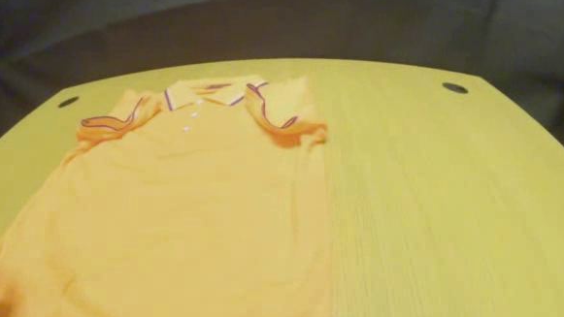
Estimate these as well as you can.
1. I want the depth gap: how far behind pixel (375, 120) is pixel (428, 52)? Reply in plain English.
The extra depth of pixel (428, 52) over pixel (375, 120) is 24.8 centimeters.
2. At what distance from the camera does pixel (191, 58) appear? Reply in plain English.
Pixel (191, 58) appears at a camera distance of 71.1 centimeters.
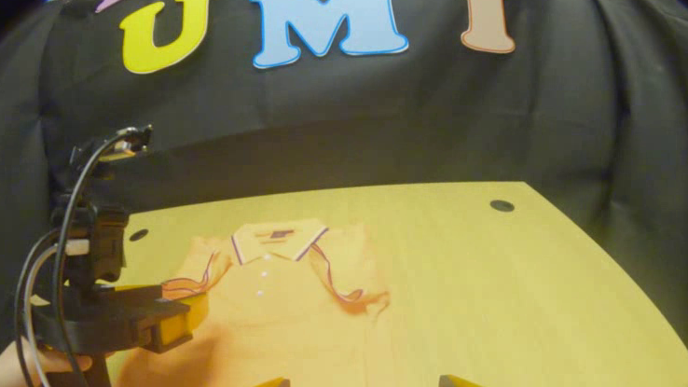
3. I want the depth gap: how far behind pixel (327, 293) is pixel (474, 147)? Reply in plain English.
The extra depth of pixel (474, 147) over pixel (327, 293) is 30.8 centimeters.
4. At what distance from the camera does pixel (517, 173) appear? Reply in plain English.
Pixel (517, 173) appears at a camera distance of 70.0 centimeters.
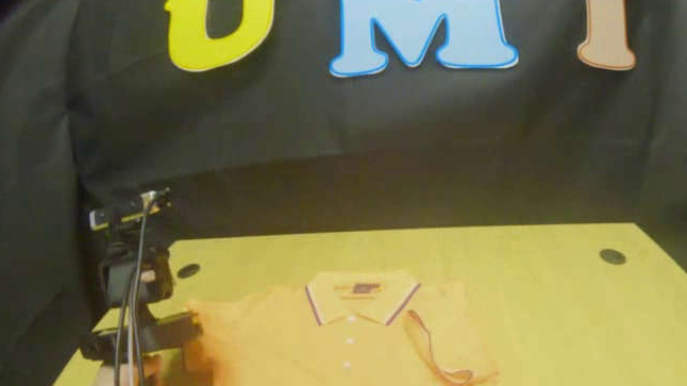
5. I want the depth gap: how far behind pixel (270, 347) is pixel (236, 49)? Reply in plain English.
The extra depth of pixel (236, 49) over pixel (270, 347) is 23.7 centimeters.
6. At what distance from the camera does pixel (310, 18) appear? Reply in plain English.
Pixel (310, 18) appears at a camera distance of 60.3 centimeters.
